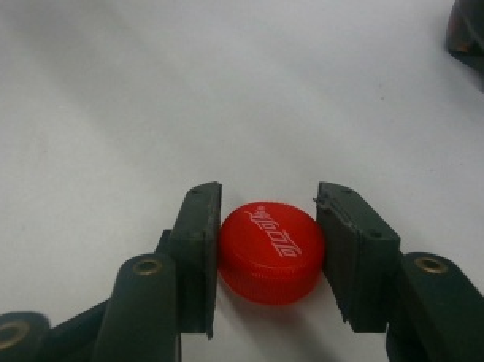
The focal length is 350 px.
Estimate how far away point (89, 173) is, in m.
0.128
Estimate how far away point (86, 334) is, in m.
0.061
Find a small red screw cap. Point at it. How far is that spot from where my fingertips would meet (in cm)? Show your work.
Where the fingertips would meet: at (266, 210), depth: about 11.2 cm
Small red screw cap: at (270, 251), depth: about 7.7 cm
Forward = object depth - fingertip depth = 7.7 - 11.2 = -3.5 cm
Right of the fingertips: about -0.2 cm
Down from the fingertips: about 0.7 cm
Straight-line distance = sqrt(forward^2 + right^2 + down^2) = sqrt((-3.5)^2 + (-0.2)^2 + 0.7^2) = 3.6 cm
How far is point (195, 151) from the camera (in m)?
0.129
